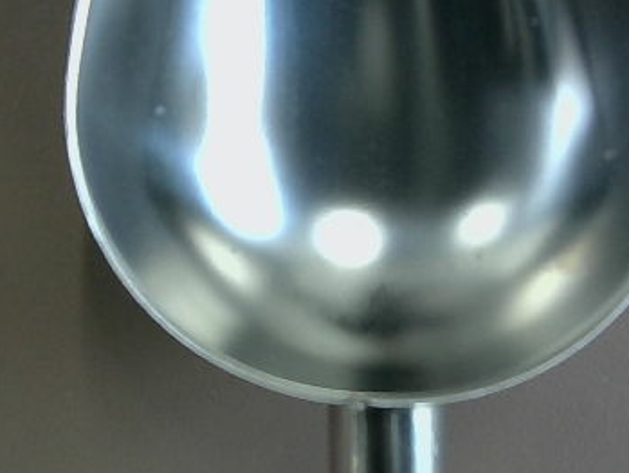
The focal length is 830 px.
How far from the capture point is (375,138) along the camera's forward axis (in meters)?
0.144

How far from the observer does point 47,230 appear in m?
0.179

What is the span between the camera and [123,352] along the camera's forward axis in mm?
181

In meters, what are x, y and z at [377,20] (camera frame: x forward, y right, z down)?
(0.146, 0.011, -0.038)

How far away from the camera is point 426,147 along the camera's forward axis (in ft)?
0.470

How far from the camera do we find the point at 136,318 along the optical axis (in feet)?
0.591

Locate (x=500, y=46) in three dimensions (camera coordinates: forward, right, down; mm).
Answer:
(145, 33, -33)

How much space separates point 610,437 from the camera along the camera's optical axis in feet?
0.589

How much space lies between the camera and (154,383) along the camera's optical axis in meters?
0.181

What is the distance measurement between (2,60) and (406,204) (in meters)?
0.094

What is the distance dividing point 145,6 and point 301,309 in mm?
58

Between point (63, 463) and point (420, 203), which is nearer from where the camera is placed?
point (420, 203)

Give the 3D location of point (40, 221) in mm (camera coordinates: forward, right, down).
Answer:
(179, -59, -3)

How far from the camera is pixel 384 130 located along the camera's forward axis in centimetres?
14.4

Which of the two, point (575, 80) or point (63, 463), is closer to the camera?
point (575, 80)

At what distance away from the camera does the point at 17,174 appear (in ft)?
0.583

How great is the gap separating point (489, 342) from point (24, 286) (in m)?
0.102

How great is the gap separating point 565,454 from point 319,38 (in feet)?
0.338

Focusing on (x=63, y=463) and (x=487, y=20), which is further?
(x=63, y=463)

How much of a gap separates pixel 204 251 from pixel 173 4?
4.3 centimetres

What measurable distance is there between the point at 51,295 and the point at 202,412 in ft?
0.136
